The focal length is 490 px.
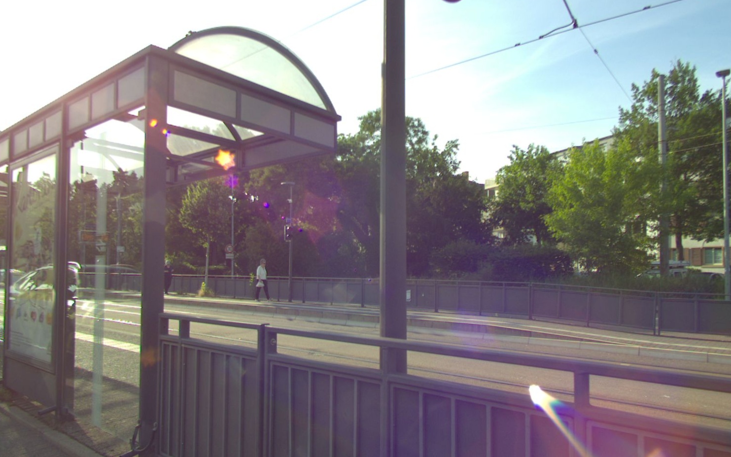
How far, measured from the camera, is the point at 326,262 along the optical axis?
106ft

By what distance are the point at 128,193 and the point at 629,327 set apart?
11.2 metres

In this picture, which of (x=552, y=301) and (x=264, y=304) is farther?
(x=264, y=304)

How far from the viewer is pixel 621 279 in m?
21.9

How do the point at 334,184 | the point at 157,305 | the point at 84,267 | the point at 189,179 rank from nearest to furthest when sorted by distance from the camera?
the point at 189,179 → the point at 157,305 → the point at 334,184 → the point at 84,267

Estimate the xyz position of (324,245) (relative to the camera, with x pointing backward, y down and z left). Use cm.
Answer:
(-3542, 122, 302)

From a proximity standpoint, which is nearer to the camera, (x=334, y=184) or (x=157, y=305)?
(x=157, y=305)

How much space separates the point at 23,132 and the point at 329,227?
2698 cm

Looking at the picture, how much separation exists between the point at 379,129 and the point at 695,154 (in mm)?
42580

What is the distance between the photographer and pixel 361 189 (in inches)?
1189

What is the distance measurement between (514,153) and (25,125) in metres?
33.0

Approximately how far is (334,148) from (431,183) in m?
35.8

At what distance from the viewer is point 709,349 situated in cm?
888

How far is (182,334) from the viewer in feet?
37.0

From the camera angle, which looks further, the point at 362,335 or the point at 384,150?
the point at 362,335

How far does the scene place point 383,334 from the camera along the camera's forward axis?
39.4 feet

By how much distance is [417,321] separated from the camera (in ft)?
40.2

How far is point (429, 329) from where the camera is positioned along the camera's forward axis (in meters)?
12.0

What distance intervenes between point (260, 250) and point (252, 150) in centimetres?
2658

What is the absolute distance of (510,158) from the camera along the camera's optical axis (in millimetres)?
33098

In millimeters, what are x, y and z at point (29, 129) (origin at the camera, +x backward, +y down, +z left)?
(-4331, -878, 3061)

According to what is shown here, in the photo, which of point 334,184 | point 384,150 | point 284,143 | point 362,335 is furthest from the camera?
point 334,184

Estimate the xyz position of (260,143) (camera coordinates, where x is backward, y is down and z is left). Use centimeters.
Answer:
(-510, -86, 110)
